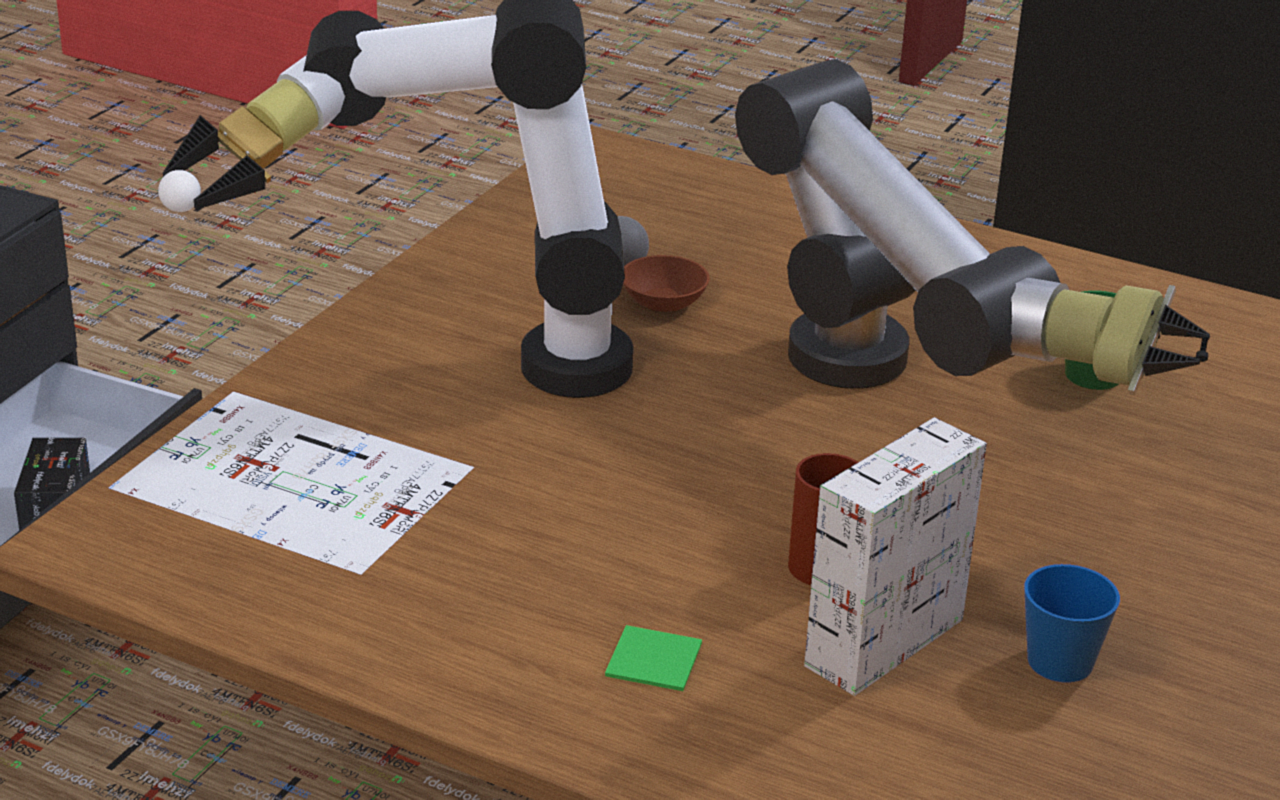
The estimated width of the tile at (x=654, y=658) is 7 centimeters.
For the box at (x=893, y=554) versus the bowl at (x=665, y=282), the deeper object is the bowl.
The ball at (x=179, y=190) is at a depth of 224 centimeters.
